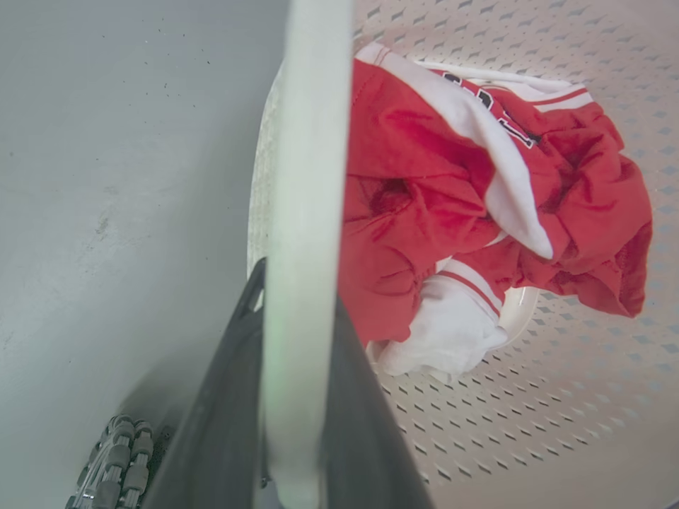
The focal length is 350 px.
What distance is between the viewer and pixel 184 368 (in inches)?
16.73

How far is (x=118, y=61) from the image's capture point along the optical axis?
34.2 cm

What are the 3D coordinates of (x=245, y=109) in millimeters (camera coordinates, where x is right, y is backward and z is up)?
(-109, -387, 169)

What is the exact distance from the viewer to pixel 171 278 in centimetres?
39.4

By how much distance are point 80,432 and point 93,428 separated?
1.6 centimetres

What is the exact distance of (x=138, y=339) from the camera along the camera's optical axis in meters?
0.392

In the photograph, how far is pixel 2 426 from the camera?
347mm

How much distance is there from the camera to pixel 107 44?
33.5 cm

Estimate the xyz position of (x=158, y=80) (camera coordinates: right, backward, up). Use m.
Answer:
(-0.202, -0.358, 0.196)

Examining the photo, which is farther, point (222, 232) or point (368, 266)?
point (222, 232)

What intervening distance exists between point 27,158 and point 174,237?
0.172 meters

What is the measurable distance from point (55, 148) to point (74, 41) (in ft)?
0.386

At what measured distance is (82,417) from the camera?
38.0cm

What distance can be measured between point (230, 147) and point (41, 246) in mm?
234

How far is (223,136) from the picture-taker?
1.265ft

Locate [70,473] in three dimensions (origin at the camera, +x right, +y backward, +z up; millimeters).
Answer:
(-330, -385, -272)

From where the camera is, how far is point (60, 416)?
14.56 inches

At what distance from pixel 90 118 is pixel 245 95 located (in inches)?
6.76

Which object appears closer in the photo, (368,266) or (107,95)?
(368,266)

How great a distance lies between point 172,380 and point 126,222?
0.207m
